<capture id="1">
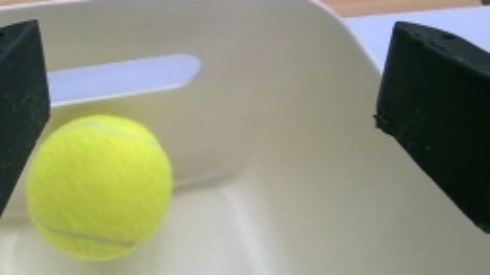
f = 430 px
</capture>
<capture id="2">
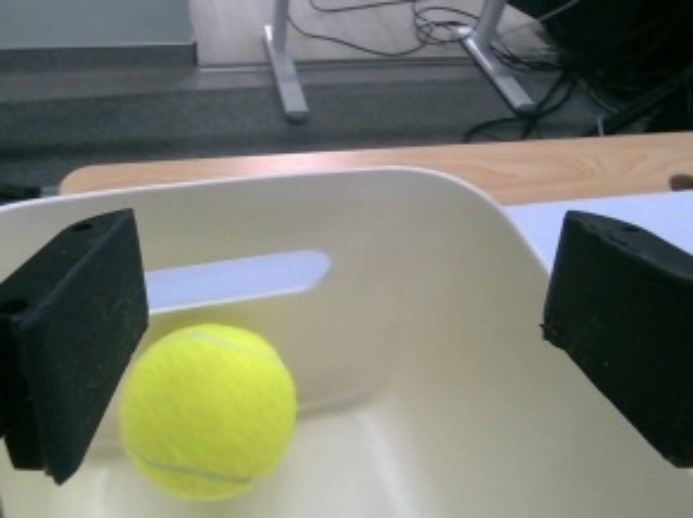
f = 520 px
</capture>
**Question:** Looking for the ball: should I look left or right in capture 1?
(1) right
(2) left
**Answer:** (2)

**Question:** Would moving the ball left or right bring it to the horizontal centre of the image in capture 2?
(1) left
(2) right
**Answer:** (2)

